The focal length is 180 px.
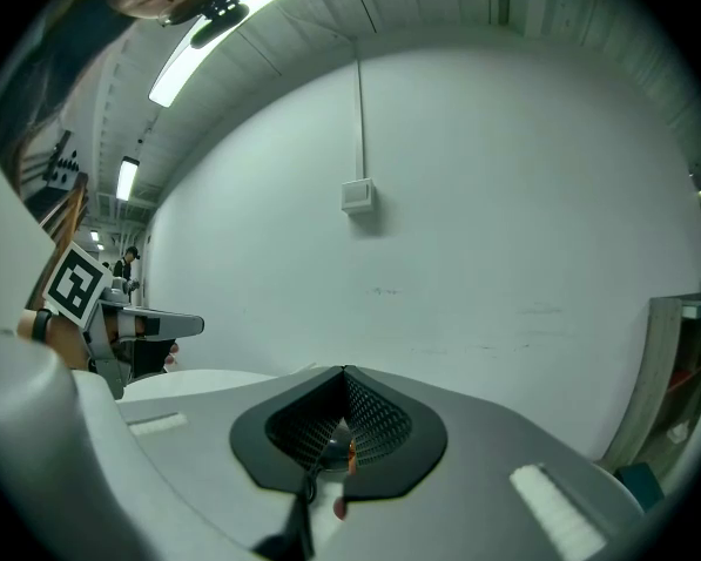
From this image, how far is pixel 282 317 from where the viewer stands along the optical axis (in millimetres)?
585

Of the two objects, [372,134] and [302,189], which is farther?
[302,189]

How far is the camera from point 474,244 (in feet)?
1.221

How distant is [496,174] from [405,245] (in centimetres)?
31.8

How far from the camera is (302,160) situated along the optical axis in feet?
1.927

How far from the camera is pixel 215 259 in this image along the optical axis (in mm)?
791

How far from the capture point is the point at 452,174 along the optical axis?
392 millimetres

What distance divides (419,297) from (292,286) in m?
0.392

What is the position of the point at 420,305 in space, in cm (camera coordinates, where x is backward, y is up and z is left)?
(-41.8, -6.2, -17.3)

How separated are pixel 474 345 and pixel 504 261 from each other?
21.2 cm

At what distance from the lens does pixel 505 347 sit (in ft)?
1.082

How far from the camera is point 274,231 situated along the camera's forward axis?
2.026 ft

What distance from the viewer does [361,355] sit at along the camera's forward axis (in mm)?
470

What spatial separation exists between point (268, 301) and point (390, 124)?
73.9 cm

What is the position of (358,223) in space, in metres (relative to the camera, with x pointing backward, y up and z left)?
(-0.490, 0.162, -0.024)

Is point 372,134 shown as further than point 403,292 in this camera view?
Yes

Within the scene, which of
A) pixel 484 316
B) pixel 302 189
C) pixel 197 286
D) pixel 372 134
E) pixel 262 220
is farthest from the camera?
pixel 197 286

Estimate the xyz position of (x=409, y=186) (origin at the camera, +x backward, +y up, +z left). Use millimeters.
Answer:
(-437, 256, -159)

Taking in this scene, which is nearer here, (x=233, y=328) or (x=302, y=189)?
(x=302, y=189)

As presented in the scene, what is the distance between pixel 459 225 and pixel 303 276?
46.6 cm

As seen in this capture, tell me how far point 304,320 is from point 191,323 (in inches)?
15.01

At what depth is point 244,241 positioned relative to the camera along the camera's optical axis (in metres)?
0.689

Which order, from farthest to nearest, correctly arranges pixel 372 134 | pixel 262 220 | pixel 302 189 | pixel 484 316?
pixel 262 220 → pixel 302 189 → pixel 372 134 → pixel 484 316
